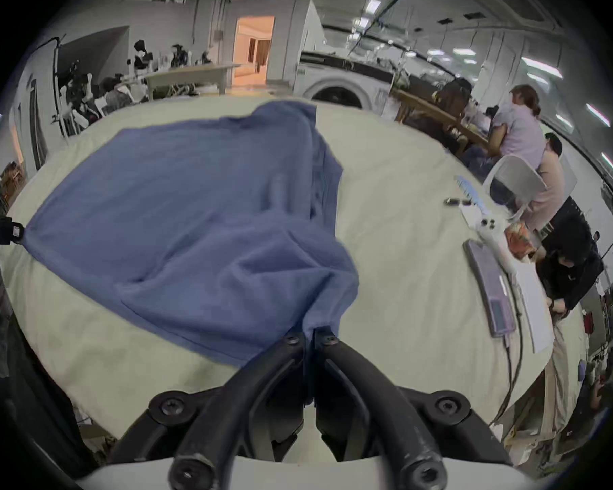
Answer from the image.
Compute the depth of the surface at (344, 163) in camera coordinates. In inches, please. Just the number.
12.5
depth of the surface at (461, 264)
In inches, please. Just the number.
8.5
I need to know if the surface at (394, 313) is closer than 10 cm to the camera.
No.
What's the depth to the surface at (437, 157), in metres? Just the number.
0.520
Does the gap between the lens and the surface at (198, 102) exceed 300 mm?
Yes.
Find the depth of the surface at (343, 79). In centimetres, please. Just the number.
85.3
